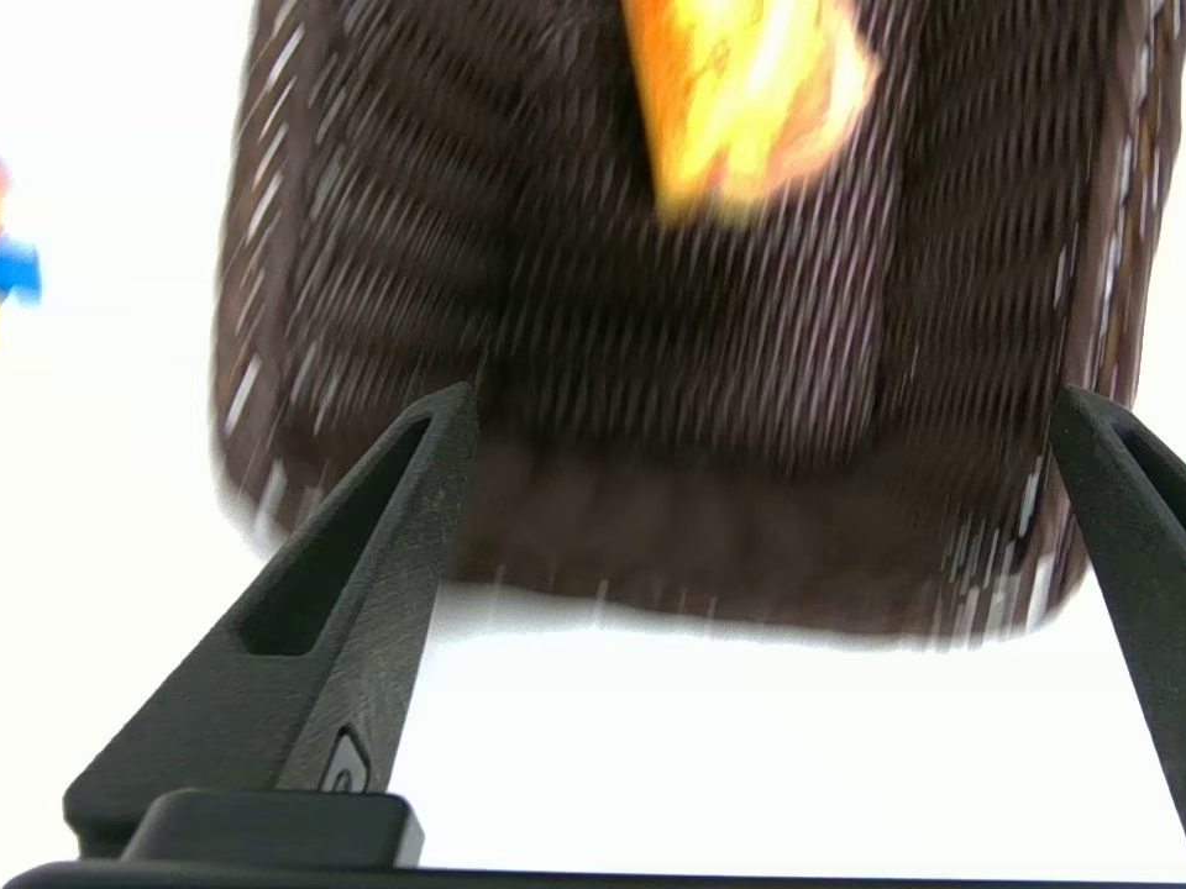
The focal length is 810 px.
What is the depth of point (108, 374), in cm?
26.7
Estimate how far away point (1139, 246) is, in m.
0.181
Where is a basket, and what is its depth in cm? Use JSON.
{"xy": [769, 387], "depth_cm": 27.9}
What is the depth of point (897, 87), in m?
0.283
